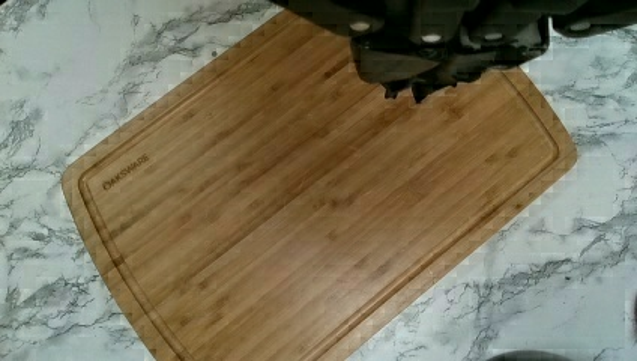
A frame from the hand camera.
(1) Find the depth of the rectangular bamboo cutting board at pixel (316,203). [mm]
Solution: 423 mm
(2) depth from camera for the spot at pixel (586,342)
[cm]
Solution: 40.5 cm
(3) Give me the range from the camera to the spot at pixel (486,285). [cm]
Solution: 41.6 cm
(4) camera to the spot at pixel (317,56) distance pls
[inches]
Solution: 17.9 in
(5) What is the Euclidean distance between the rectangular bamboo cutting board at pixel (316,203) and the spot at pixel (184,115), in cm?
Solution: 15.6 cm
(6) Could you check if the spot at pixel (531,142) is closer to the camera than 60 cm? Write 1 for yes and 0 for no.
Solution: 1
